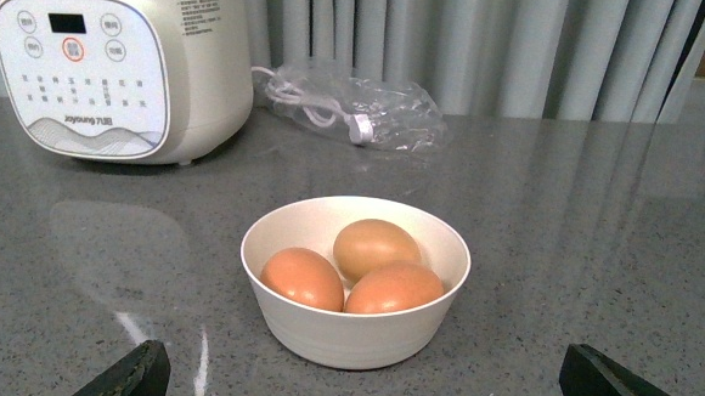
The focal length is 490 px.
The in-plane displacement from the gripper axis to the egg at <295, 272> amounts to 2 cm left and 6 cm down.
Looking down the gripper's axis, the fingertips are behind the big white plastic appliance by 33 cm.
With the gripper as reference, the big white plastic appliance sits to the left.
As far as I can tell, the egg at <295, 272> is 24 cm from the camera.
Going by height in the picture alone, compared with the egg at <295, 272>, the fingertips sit lower.
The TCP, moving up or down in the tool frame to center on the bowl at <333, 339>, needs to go 8 cm down.
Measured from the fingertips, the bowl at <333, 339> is 12 cm away.
